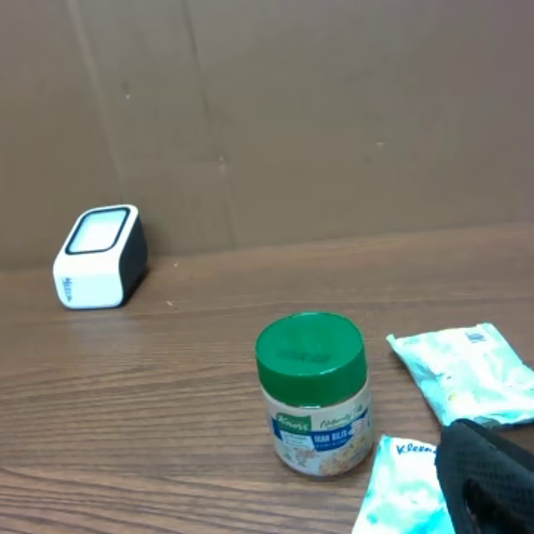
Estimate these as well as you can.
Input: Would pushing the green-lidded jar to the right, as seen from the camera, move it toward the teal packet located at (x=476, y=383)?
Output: yes
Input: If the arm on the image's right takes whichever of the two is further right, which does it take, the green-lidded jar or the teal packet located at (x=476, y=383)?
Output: the teal packet
